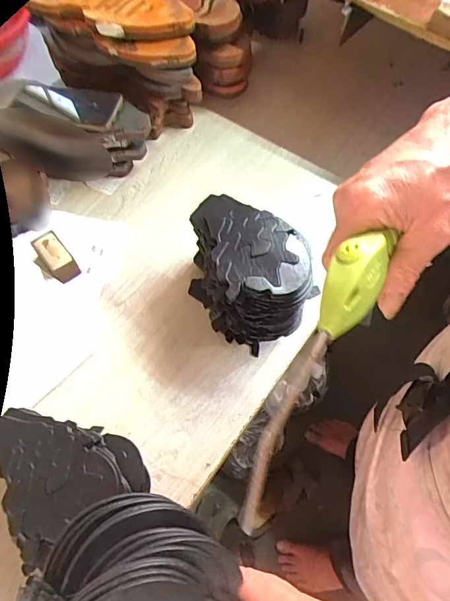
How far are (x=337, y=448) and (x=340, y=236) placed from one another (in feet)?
3.299

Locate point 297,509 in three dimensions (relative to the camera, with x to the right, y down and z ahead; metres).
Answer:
(0.193, 0.557, 1.182)

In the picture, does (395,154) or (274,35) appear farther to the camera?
(274,35)

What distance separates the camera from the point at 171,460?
0.504m

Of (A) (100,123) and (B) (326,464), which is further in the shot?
(B) (326,464)

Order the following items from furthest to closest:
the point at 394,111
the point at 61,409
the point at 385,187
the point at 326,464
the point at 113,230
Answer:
the point at 326,464
the point at 394,111
the point at 113,230
the point at 61,409
the point at 385,187

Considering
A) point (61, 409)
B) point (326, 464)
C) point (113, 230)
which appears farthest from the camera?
point (326, 464)

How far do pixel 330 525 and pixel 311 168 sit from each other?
0.935 meters

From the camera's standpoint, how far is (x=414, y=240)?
0.283 metres

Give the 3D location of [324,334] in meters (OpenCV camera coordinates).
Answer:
(0.060, 0.020, 0.265)

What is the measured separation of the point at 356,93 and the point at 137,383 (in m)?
0.626

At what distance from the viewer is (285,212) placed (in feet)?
2.301

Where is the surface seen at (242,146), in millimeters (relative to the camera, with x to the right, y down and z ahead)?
(30, -264, 758)

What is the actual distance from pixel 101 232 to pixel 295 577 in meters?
0.911

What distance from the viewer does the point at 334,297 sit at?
0.262 meters

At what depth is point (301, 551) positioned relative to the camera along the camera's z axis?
42.44 inches

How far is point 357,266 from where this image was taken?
263mm

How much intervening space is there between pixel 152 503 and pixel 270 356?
13.54 inches

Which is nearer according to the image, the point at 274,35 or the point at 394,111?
the point at 394,111

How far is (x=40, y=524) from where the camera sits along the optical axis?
41.0 cm

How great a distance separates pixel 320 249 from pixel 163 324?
0.872ft

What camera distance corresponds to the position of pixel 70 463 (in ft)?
1.442

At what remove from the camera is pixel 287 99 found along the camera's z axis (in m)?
0.796
